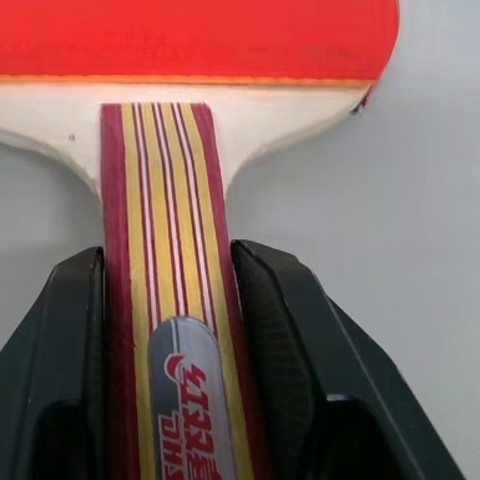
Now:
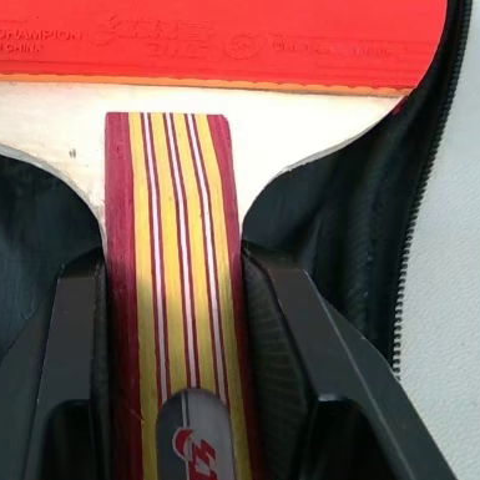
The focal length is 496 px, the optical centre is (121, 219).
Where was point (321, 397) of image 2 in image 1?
on the gripper
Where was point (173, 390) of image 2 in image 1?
moved
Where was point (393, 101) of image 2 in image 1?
moved
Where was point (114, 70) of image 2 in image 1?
moved
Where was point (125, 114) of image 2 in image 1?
moved
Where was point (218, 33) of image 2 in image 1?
moved
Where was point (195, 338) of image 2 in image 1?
moved
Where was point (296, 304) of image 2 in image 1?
on the gripper
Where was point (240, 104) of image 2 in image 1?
moved
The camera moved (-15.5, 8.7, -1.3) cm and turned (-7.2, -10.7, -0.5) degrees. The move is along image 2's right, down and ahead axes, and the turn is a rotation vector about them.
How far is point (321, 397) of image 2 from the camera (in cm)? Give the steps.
Match in image 1: it moves with the camera, so can't triangulate
Estimated depth ≈ 5.8 cm
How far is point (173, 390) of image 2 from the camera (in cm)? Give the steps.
Match in image 1: it moved, so can't triangulate
Estimated depth ≈ 7.5 cm
